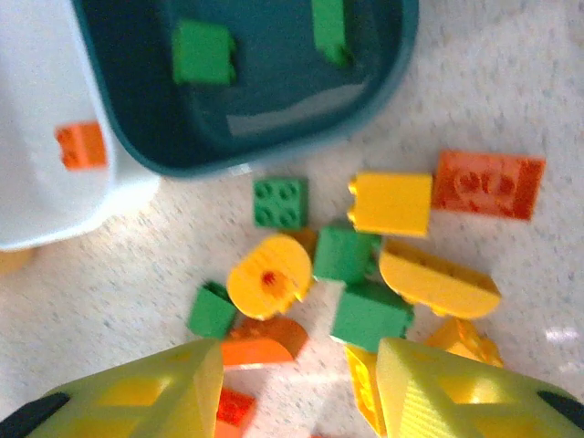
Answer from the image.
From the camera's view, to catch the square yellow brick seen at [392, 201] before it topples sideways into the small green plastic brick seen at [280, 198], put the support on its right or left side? left
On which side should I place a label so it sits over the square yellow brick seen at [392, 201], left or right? right
